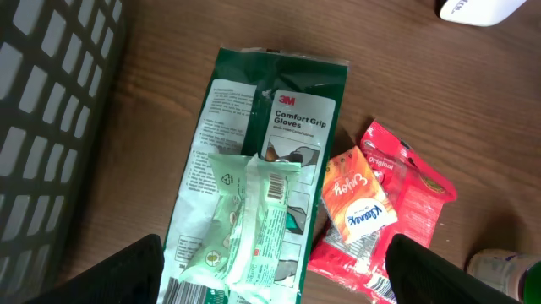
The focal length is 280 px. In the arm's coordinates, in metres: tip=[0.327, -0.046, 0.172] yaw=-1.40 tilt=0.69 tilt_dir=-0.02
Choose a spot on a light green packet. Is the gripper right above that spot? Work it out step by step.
Light green packet: at (233, 263)
Spot straight below the gripper: (245, 229)
Gap right in the picture ~ -0.009 m
Gap up in the picture ~ -0.026 m
Picture right, in the arm's axes = (cos(yaw), sin(yaw)) = (cos(-1.40), sin(-1.40)) = (0.170, -0.985)
Picture up, in the arm's axes = (-sin(yaw), cos(yaw)) = (0.985, 0.170)
Move = gap right * picture right + gap up * picture up = -0.009 * (0.170, -0.985) + (-0.026) * (0.985, 0.170) = (-0.027, 0.004) m
Goal = tip + move = (0.327, -0.046) + (-0.027, 0.004) = (0.300, -0.042) m
Distance to move = sqrt((-0.027)**2 + 0.004**2) = 0.027 m
Lined up (within 0.02 m)? 0.027 >= 0.02, so no
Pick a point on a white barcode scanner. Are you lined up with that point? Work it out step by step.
White barcode scanner: at (482, 13)
Spot straight below the gripper: (245, 229)
Gap right in the picture ~ 0.280 m
Gap up in the picture ~ 0.255 m
Picture right, in the arm's axes = (cos(yaw), sin(yaw)) = (cos(-1.40), sin(-1.40)) = (0.170, -0.985)
Picture up, in the arm's axes = (-sin(yaw), cos(yaw)) = (0.985, 0.170)
Move = gap right * picture right + gap up * picture up = 0.280 * (0.170, -0.985) + 0.255 * (0.985, 0.170) = (0.299, -0.232) m
Goal = tip + move = (0.327, -0.046) + (0.299, -0.232) = (0.626, -0.278) m
Distance to move = sqrt(0.299**2 + (-0.232)**2) = 0.378 m
Lined up (within 0.02 m)? 0.378 >= 0.02, so no
